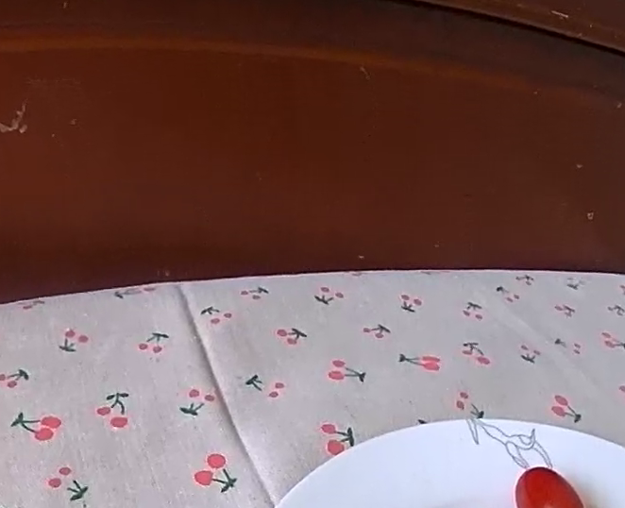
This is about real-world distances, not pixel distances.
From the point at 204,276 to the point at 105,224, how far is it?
0.187 ft

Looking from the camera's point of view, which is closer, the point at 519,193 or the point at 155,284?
the point at 155,284

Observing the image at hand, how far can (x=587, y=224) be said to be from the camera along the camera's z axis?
1.324 ft

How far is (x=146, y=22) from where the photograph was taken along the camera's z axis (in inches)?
11.26

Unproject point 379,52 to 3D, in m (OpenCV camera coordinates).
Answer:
(0.028, -0.095, 0.318)

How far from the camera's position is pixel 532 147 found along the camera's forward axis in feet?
1.203

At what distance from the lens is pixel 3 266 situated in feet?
1.040

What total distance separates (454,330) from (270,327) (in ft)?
0.283

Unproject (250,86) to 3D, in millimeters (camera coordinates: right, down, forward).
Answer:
(-28, -76, 312)

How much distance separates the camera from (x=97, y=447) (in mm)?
226

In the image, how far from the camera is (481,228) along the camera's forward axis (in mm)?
383

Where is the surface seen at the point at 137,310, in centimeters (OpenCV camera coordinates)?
(-7.5, 2.2, 29.6)

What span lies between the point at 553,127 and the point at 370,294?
138 millimetres

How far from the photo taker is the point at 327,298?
0.324 metres

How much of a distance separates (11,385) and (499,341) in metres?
0.214

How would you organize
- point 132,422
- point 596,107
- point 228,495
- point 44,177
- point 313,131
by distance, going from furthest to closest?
1. point 596,107
2. point 313,131
3. point 44,177
4. point 132,422
5. point 228,495

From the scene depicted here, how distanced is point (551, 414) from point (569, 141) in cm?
16.5

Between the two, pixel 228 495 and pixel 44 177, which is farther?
pixel 44 177

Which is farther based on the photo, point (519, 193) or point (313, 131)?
point (519, 193)

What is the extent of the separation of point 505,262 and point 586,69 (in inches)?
4.80

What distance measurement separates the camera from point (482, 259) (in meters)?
0.393

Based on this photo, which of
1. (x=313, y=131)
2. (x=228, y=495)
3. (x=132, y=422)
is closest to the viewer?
(x=228, y=495)

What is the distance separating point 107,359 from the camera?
267mm
